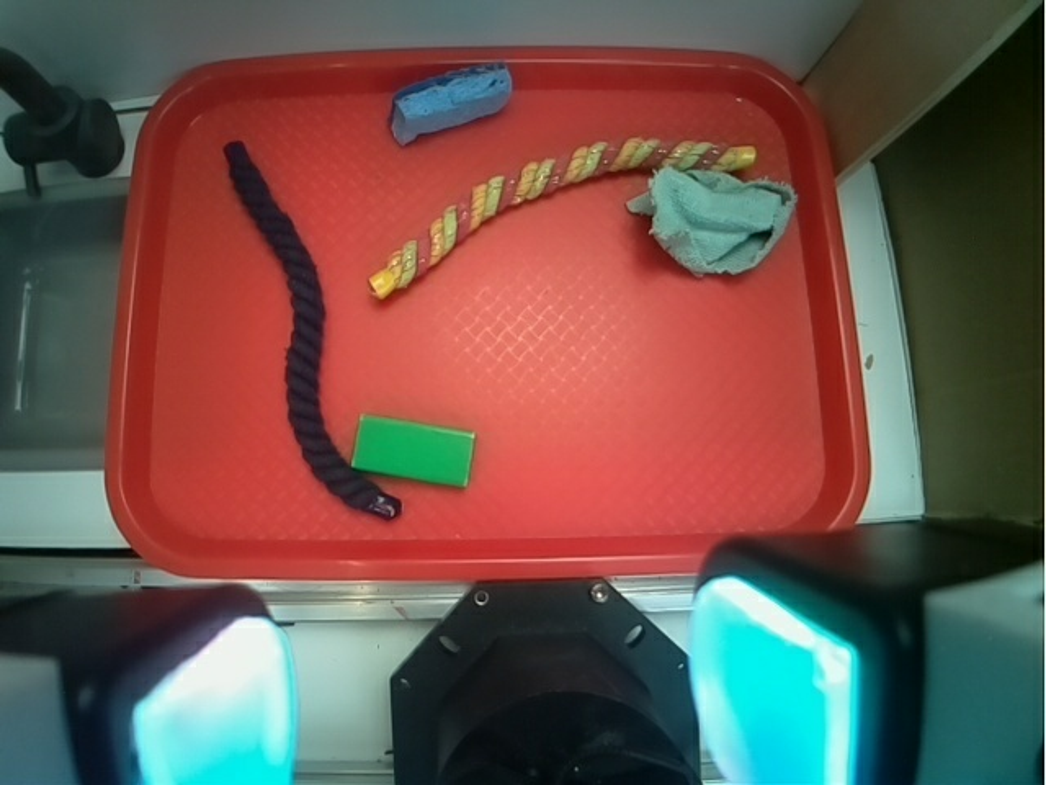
How far should the jaws open to grab the crumpled teal cloth? [cm]
Roughly 8.3 centimetres.

Planning a pinch grasp on the blue sponge: how wide is it? [cm]
I'd say 2.9 centimetres.

I'd like to know the width of the red tray. [cm]
roughly 41.1 centimetres

Range to the blue sponge? [cm]
The depth is 30.1 centimetres.

Estimate the physical length of the blue sponge from the picture. [cm]
It's about 7.3 centimetres long.

What's the distance from my viewpoint to the green block? [cm]
28.4 centimetres or so.

